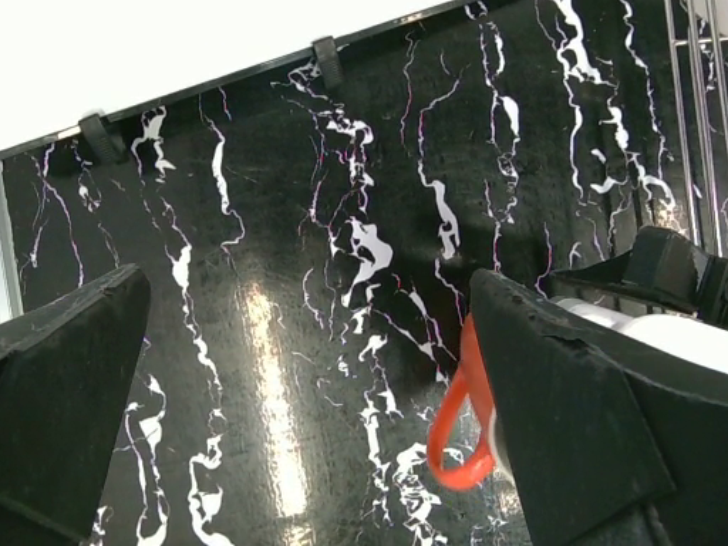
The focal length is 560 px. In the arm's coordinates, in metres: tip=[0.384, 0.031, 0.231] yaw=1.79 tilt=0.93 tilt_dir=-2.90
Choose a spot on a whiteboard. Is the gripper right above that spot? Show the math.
Whiteboard: at (29, 9)
Going straight down, the gripper lands at: (319, 260)
Error right in the picture ≈ -0.155 m
Error up in the picture ≈ 0.133 m
Picture right, in the arm's axes = (cos(yaw), sin(yaw)) = (cos(1.79), sin(1.79)) = (-0.217, 0.976)
Picture up, in the arm's axes = (-sin(yaw), cos(yaw)) = (-0.976, -0.217)
Move = error right × picture right + error up × picture up = -0.155 × (-0.217, 0.976) + 0.133 × (-0.976, -0.217) = (-0.096, -0.180) m
Target = tip + move = (0.384, 0.031) + (-0.096, -0.180) = (0.288, -0.149) m
Distance to move = √((-0.096)² + (-0.180)²) = 0.204 m
Lined up (within 0.02 m)? 0.204 ≥ 0.02, so no
